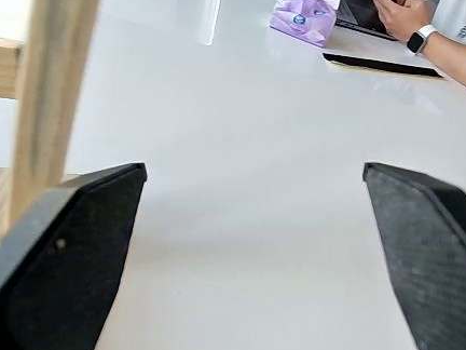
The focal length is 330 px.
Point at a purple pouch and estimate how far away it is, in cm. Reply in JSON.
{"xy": [306, 18], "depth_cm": 59.3}
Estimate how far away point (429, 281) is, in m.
0.067
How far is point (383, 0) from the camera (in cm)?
77.5
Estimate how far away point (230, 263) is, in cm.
23.4
